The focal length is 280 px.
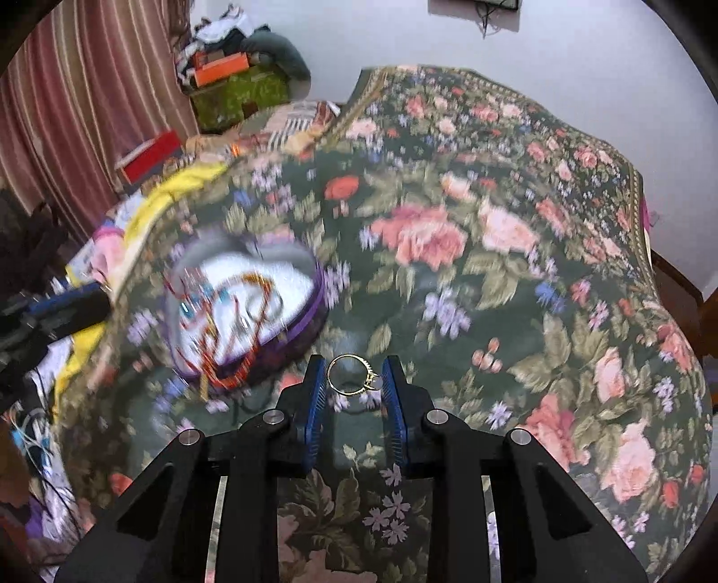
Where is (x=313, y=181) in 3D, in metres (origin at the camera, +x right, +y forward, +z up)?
(-0.033, 0.233, 0.103)

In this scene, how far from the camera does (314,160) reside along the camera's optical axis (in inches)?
9.99

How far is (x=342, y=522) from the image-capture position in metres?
0.10

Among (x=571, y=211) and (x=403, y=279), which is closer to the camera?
(x=403, y=279)

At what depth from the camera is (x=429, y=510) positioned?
0.347ft

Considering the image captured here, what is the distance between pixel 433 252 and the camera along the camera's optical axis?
16.6cm

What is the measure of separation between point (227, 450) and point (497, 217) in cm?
22.5

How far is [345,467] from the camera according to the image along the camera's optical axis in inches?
4.75

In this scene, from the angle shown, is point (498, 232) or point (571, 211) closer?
point (498, 232)

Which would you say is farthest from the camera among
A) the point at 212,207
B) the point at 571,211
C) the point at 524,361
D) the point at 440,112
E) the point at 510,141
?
the point at 440,112

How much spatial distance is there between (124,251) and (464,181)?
40.3 cm

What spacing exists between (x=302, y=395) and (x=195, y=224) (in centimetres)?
20.8

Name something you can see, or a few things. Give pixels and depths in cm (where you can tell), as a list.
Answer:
- gold ring [351, 374]
- floral bedspread [470, 277]: 15.4 cm

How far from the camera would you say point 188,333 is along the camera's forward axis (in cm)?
13.9

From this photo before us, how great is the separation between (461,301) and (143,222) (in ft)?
1.51

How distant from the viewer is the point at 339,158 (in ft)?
0.81

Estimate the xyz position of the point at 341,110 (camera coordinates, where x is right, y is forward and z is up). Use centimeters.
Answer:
(-1.8, 47.8, 38.3)

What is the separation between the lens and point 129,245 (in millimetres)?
273
